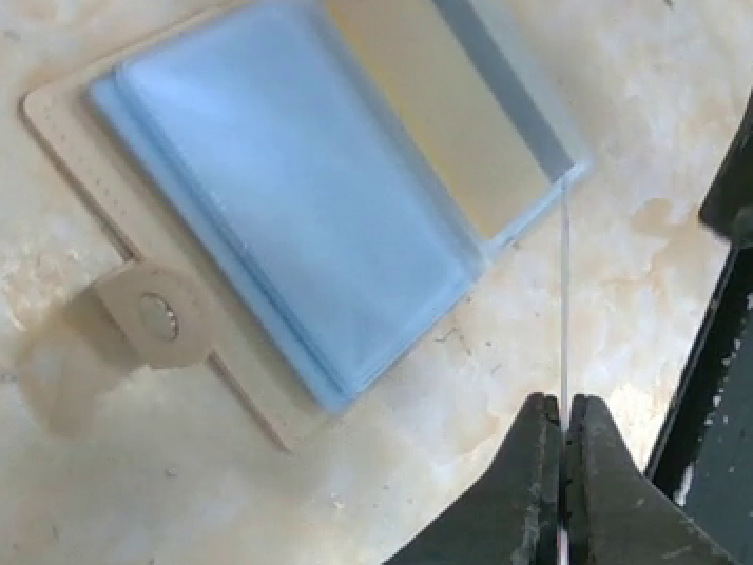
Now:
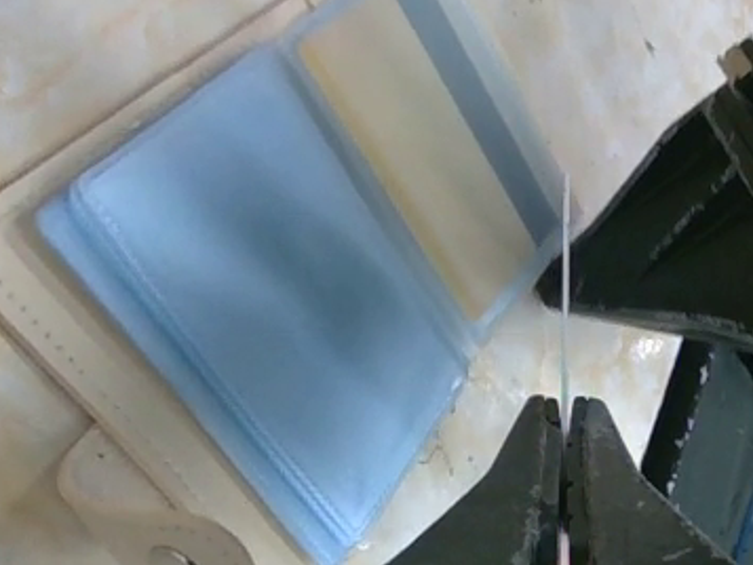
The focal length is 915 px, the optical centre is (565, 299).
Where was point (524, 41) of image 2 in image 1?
out of view
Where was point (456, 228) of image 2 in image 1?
[458, 140]
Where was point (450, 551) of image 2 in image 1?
on the gripper
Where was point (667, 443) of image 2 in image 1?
[712, 361]
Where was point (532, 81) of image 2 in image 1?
[539, 27]
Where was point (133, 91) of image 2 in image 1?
[161, 22]
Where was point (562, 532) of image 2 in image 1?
on the gripper
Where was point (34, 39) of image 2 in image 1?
out of view
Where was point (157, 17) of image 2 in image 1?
out of view
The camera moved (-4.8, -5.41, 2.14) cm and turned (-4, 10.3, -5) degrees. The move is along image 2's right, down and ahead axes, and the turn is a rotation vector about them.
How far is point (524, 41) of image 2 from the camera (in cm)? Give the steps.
In image 1: out of view, so can't triangulate
Depth ≈ 29.6 cm
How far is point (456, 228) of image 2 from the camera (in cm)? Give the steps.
In image 1: (458, 140)
Lens distortion: small
Corrected for the turn = (458, 140) rotated by (4, -10.3, 5) degrees = (301, 49)
Parallax in y = 49 - 228 = -179 px
Pixels from centre = 49 - 299 = -250 px
Depth = (focal length · move down - pixels from centre · move ahead) / parallax = (915 · (-5.41) - (-250) · 2.14) / (-179) = (-4950.15 - (-535)) / (-179) = -4415.15 / (-179) = 24.7 cm
